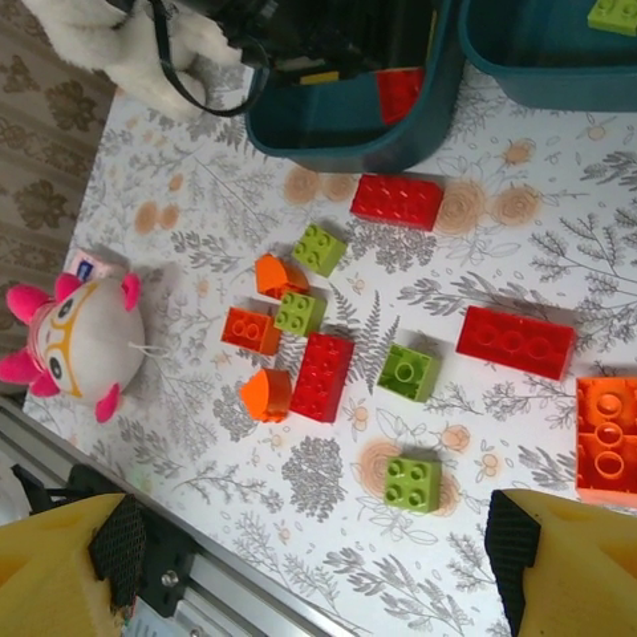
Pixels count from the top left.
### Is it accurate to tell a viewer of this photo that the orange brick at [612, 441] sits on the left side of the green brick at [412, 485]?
no

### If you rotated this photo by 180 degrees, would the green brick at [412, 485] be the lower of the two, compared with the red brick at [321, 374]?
no

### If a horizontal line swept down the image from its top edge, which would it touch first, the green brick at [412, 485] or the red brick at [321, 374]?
the red brick

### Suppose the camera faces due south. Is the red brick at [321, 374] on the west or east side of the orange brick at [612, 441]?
east

